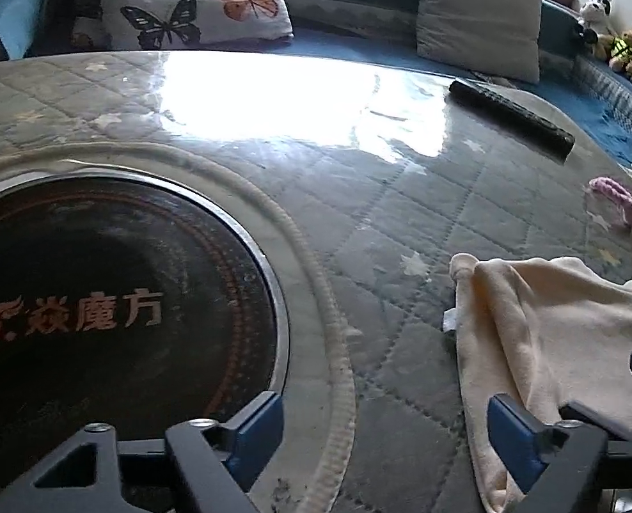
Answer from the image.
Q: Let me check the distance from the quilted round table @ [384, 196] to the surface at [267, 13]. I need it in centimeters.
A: 126.7 cm
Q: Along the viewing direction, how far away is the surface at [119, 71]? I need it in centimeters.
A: 41.2 cm
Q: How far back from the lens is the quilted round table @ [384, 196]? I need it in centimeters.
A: 34.2 cm
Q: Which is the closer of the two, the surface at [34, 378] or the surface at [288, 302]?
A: The surface at [34, 378]
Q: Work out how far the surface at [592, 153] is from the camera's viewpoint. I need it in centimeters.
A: 52.9 cm
